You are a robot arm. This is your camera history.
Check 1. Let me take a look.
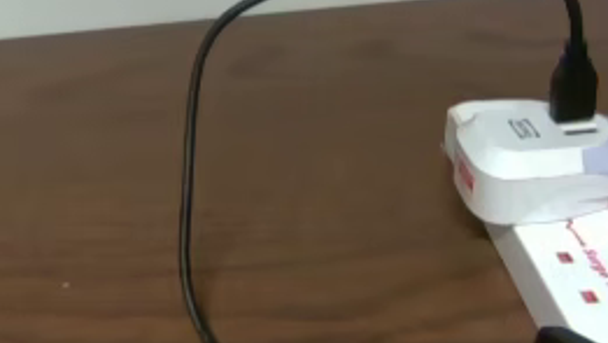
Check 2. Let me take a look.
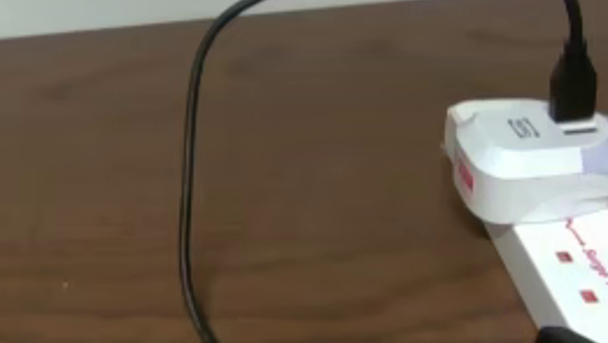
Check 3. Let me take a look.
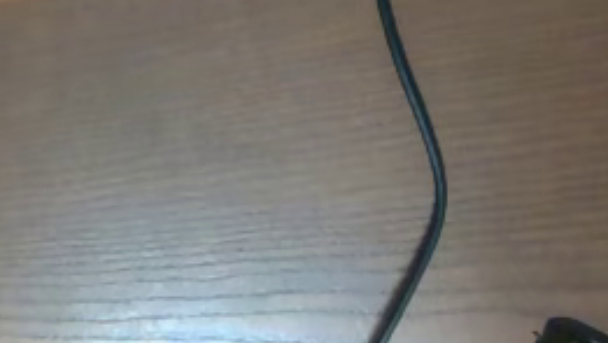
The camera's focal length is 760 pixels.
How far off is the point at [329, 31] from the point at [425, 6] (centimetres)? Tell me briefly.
Around 4.0 centimetres, point to point.

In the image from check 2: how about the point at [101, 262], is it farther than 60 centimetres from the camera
no

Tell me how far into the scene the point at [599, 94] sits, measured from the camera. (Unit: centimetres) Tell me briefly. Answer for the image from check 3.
Around 34.1 centimetres.

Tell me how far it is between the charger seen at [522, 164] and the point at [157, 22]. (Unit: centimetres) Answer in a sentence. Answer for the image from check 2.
That's roughly 35.9 centimetres.

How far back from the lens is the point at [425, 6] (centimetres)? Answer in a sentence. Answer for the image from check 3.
It's 33.6 centimetres away.

